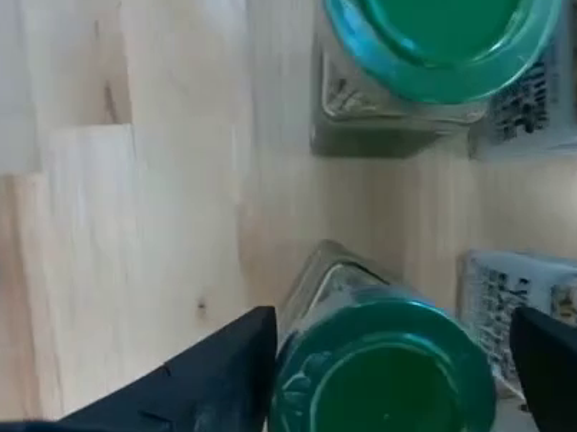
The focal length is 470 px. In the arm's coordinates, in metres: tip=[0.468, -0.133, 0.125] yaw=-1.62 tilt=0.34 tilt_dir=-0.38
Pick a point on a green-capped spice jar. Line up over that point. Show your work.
Green-capped spice jar: pixel (384, 402)
Spot straight below the gripper: (397, 324)
Offset right in the picture ≈ -0.008 m
Offset up in the picture ≈ -0.008 m
Picture right, in the arm's axes = (cos(yaw), sin(yaw)) = (cos(-1.62), sin(-1.62)) = (-0.049, -0.999)
Picture up, in the arm's axes = (-sin(yaw), cos(yaw)) = (0.999, -0.049)
Move = offset right · picture right + offset up · picture up = -0.008 · (-0.049, -0.999) + (-0.008) · (0.999, -0.049) = (-0.008, 0.008) m
Goal = tip + move = (0.468, -0.133) + (-0.008, 0.008) = (0.460, -0.125) m
Distance to move = √((-0.008)² + 0.008²) = 0.011 m
Lined up before moving (within 0.02 m)? 0.011 < 0.02, so yes
